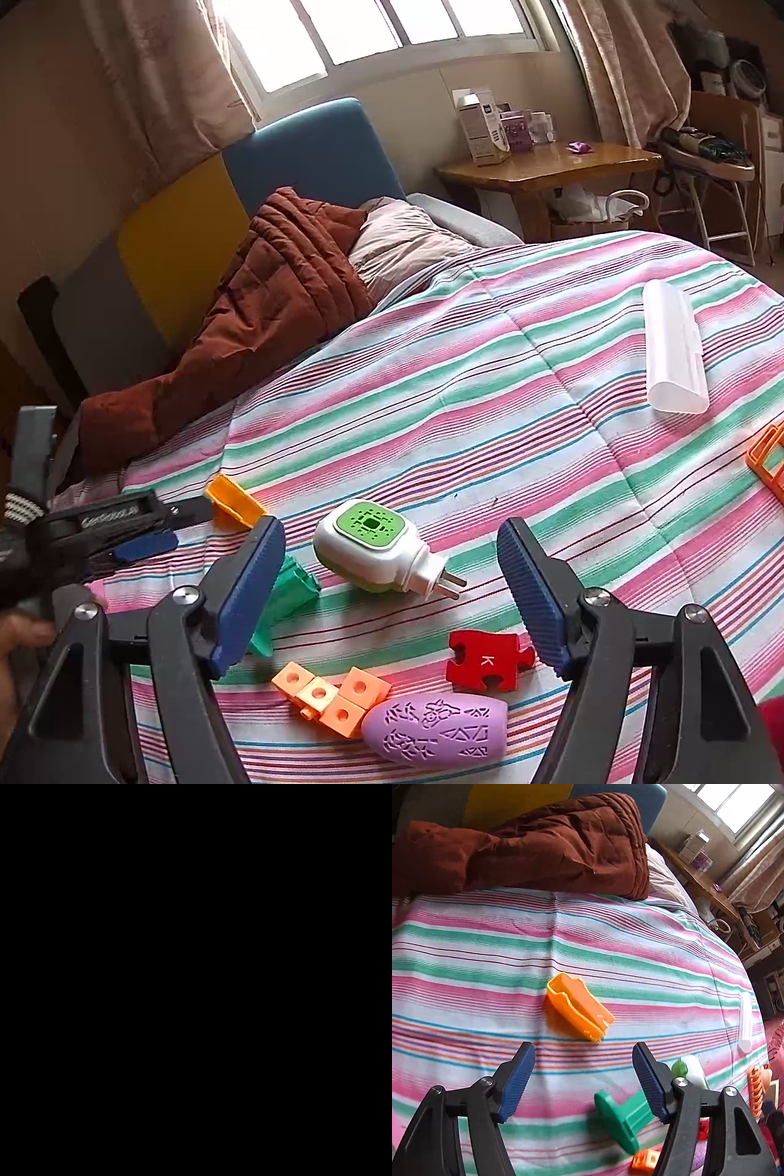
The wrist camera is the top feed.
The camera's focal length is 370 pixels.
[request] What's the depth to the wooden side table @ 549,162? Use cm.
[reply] 74.6
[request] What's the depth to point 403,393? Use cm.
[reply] 33.7
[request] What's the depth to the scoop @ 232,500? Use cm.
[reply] 28.9
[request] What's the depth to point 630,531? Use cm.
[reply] 17.5
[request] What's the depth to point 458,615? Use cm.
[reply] 18.2
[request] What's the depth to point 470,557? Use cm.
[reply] 20.7
